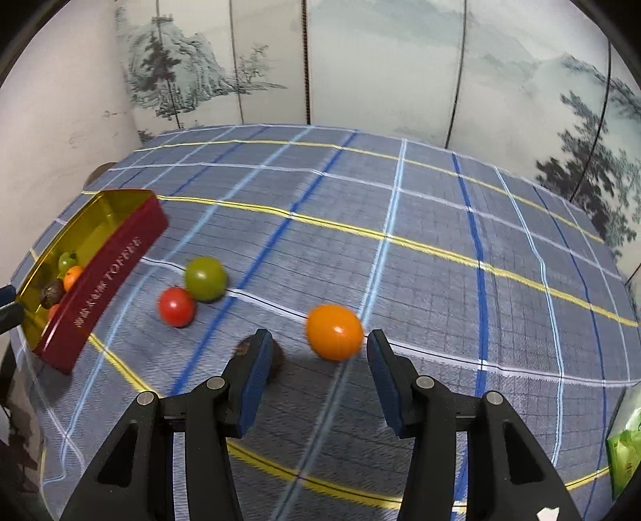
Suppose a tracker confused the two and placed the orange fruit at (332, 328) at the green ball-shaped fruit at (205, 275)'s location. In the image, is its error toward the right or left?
left
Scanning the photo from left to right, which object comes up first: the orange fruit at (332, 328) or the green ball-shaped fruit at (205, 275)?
the green ball-shaped fruit
